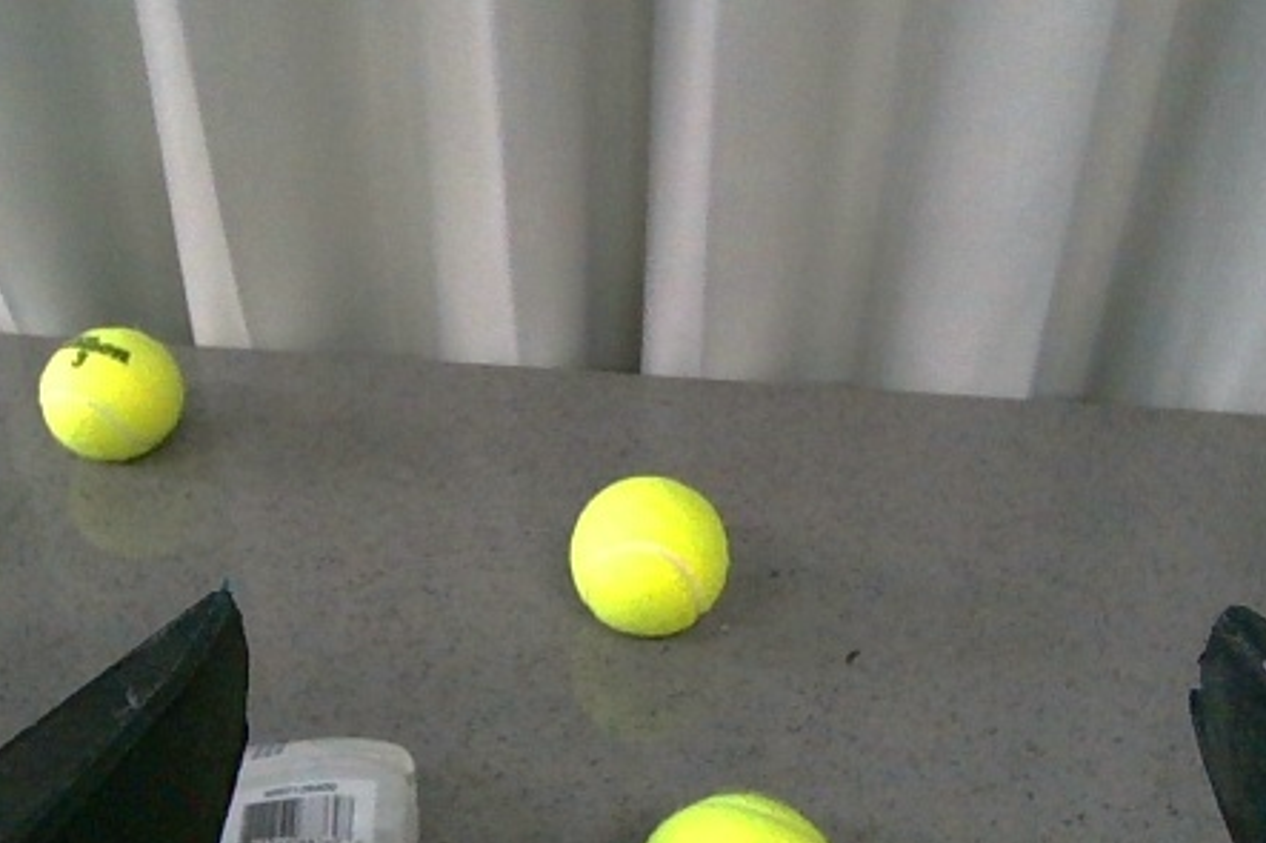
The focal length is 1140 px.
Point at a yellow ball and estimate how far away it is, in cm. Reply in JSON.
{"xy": [110, 390], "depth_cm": 56.2}
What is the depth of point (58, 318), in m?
0.72
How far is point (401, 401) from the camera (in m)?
0.66
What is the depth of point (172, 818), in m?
0.09
